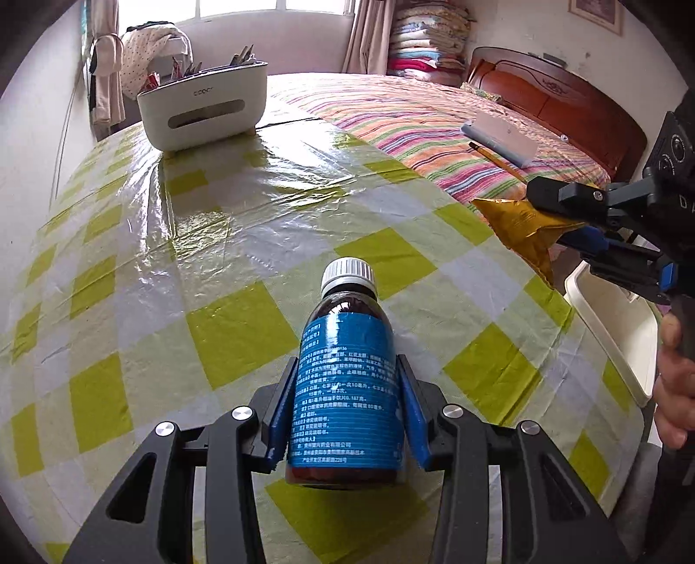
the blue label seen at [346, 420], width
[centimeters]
Roughly 3.7 cm.
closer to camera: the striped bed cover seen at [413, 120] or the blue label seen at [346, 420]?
The blue label.
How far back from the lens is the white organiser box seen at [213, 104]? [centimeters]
Roughly 26.2 cm.
